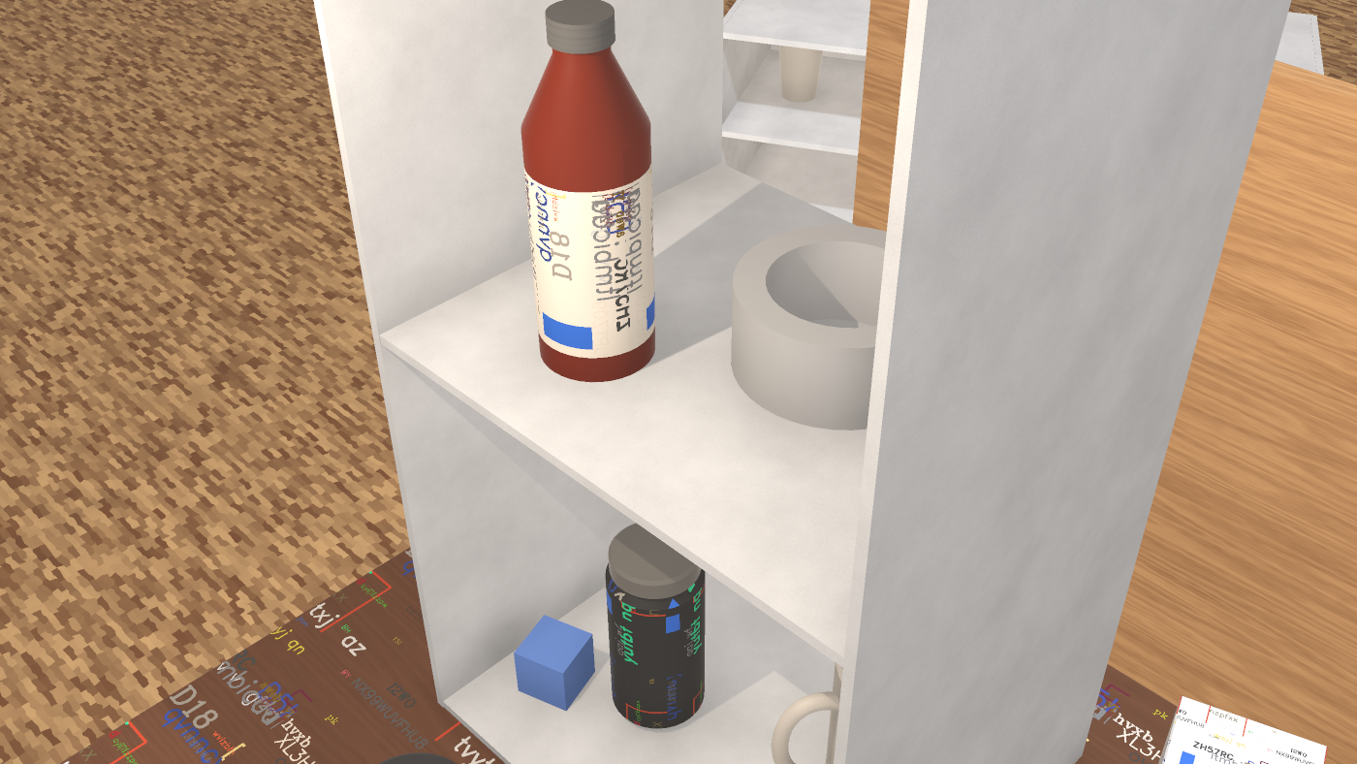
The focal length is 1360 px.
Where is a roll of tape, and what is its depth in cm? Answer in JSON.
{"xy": [799, 350], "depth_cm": 62.3}
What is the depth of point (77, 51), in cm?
334.5
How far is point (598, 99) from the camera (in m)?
0.595
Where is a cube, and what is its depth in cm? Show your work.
Pixel: (554, 662)
Opposite edges: (518, 646), (591, 677)
Apparent size = √((591 - 518)² + (677 - 646)²) = 79 px
Actual size ≈ 5.3 cm
Depth = focal length · actual size / apparent size = 1360 · 5.3 / 79 = 91.2 cm
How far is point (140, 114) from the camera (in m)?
3.070
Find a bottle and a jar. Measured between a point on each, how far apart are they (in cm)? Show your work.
Bottle: at (589, 203), depth ≈ 61.3 cm
Jar: at (654, 629), depth ≈ 80.6 cm
Offset across the image ≈ 22.9 cm
Depth offset = 80.6 - 61.3 = 19.3 cm
Total distance = √(offset across the image² + depth offset²) = √(22.9² + 19.3²) = 29.9 cm
